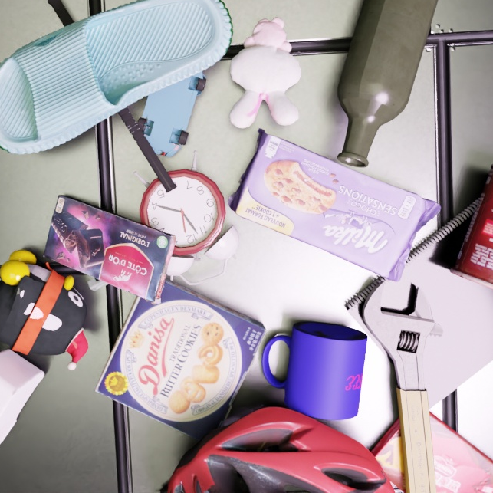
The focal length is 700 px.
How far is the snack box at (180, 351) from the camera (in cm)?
77.8
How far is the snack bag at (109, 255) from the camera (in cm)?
75.5
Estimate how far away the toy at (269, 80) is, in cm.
75.0
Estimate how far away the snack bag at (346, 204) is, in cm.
74.9
